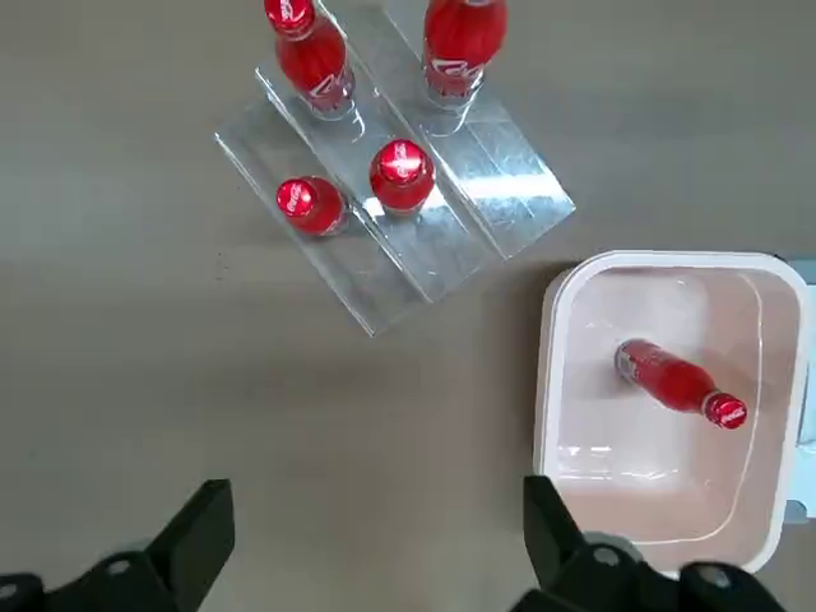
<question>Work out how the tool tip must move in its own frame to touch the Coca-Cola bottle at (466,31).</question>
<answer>Right: 41 millimeters; up: 201 millimeters; forward: 157 millimeters</answer>
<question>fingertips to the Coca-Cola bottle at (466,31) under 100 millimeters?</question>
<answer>No</answer>
